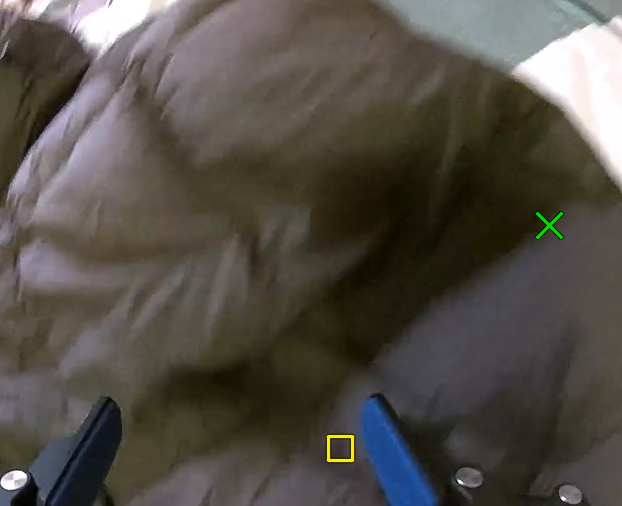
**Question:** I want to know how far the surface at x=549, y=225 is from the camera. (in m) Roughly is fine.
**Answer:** 0.14 m

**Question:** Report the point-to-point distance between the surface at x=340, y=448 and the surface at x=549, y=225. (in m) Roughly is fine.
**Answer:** 0.12 m

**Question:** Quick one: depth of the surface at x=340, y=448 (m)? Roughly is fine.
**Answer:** 0.13 m

